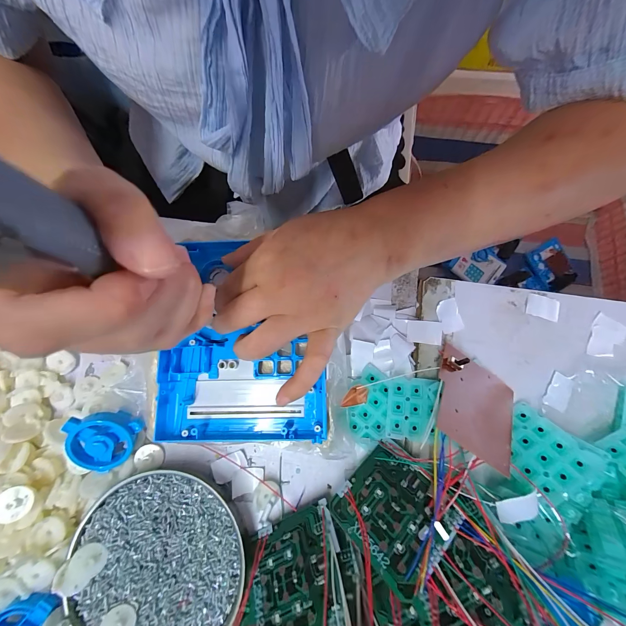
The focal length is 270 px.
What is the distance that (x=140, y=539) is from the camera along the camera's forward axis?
22.2cm

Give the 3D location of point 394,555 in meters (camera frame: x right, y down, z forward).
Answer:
(0.054, 0.161, 0.183)

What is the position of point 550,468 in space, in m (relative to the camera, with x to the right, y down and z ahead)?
(0.175, 0.115, 0.203)

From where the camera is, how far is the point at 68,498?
0.749ft

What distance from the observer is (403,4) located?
145 mm

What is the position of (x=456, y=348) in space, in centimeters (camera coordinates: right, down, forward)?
(12.7, 3.1, 24.3)

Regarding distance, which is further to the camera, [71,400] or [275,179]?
[71,400]

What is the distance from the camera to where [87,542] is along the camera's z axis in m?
0.21

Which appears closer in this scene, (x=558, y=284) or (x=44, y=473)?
(x=44, y=473)

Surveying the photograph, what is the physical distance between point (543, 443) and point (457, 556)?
0.350 feet

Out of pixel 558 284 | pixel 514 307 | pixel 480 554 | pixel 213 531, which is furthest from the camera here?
pixel 558 284

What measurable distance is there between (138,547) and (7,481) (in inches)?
4.54

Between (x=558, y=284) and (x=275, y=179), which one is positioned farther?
(x=558, y=284)

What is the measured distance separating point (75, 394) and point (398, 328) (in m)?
0.31

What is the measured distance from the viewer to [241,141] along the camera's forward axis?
20.0 cm

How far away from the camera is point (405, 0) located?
0.14 metres

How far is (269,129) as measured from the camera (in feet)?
0.61

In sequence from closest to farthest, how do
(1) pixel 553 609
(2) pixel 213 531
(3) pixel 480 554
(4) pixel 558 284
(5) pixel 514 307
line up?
(1) pixel 553 609
(3) pixel 480 554
(2) pixel 213 531
(5) pixel 514 307
(4) pixel 558 284

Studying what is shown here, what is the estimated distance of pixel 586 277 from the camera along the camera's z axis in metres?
0.96

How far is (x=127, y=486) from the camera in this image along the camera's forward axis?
0.736ft

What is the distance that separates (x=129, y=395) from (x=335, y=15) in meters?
0.31

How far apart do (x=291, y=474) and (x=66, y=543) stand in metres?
0.18

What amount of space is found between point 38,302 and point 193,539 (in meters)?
0.24
